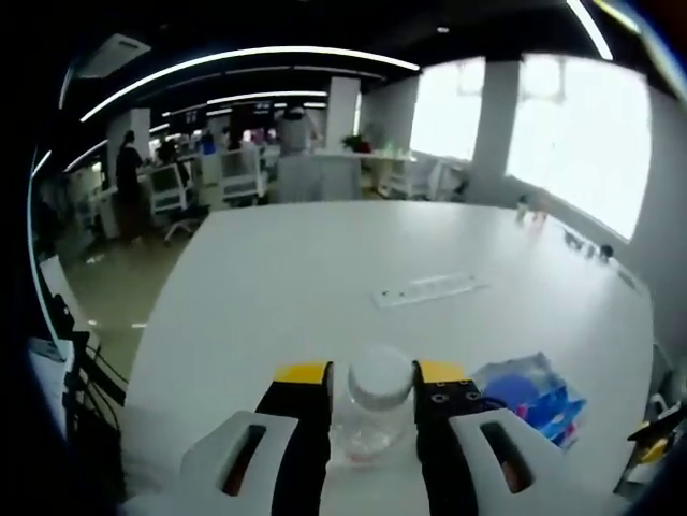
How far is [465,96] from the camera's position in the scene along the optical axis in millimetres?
2530

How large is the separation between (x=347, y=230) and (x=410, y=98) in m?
4.569

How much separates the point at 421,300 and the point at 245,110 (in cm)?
308.9

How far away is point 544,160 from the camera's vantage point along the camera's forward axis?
1.730m

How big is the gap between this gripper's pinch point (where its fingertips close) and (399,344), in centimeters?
22.6

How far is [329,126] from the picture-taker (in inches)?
183.96

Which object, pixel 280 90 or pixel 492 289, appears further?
pixel 280 90

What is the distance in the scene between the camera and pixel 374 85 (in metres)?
4.576

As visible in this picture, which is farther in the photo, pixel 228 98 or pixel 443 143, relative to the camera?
pixel 228 98

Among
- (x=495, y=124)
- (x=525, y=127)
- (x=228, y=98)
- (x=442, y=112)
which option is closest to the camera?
(x=525, y=127)

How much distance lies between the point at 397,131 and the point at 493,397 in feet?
16.800

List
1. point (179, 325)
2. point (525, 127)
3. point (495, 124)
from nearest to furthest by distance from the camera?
point (179, 325) → point (525, 127) → point (495, 124)

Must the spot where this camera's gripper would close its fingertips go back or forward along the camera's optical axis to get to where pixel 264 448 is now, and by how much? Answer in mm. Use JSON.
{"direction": "back", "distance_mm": 82}

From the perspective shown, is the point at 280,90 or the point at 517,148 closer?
the point at 517,148

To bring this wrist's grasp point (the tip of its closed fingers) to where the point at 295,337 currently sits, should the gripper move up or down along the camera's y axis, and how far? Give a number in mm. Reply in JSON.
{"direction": "down", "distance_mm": 59}

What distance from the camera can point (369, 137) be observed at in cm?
533.3

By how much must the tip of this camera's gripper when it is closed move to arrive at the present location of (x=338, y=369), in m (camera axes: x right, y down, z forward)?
(-0.035, 0.092, 0.161)

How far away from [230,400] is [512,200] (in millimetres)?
2962

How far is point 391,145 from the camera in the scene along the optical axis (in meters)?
3.403

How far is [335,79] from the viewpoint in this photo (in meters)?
4.054

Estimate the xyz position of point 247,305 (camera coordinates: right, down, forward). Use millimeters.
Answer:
(-211, 74, 363)

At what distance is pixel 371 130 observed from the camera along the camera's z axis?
5.228 metres

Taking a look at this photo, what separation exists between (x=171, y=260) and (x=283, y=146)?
171.3 cm

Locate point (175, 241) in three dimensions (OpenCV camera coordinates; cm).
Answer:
(-229.8, -27.7, 202.6)

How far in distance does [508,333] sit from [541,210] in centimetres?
111.7

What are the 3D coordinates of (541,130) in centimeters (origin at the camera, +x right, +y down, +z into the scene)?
(195.5, -148.9, 164.2)

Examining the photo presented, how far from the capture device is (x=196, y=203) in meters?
2.231
